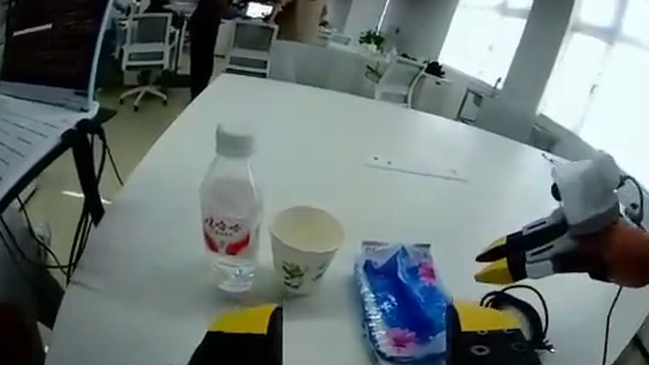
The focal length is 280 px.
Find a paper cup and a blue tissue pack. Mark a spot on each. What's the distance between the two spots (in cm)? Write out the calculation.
Paper cup: at (307, 234), depth ≈ 29.1 cm
Blue tissue pack: at (402, 294), depth ≈ 29.0 cm
Offset across the image ≈ 12.1 cm
Depth offset = 29.1 − 29.0 = 0.1 cm
Distance = √(offset across the image² + depth offset²) = √(12.1² + 0.1²) = 12.1 cm
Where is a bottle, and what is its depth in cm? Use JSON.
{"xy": [229, 192], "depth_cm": 20.3}
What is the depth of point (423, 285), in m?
0.34
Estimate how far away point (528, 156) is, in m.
1.28
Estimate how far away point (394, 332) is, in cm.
25.9
